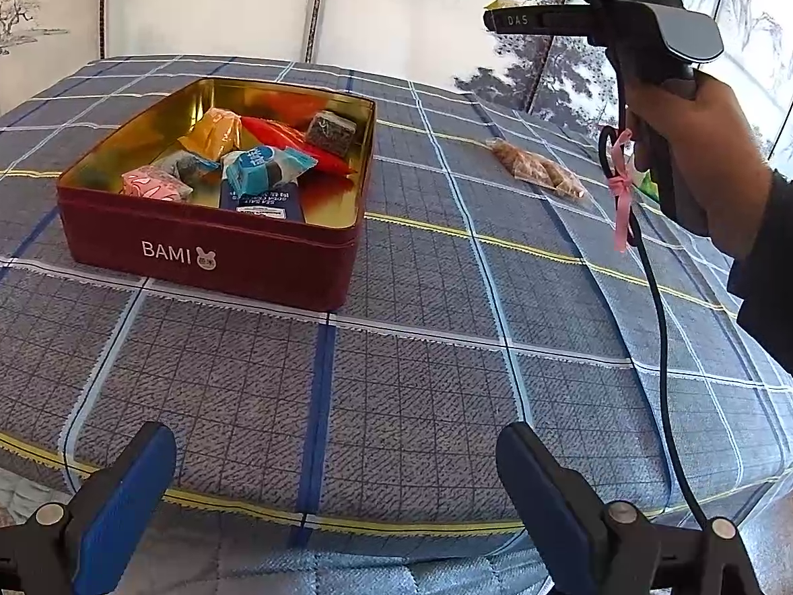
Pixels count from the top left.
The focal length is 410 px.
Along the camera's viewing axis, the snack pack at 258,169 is 25 centimetres out.
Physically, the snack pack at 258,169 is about 6 centimetres in length.
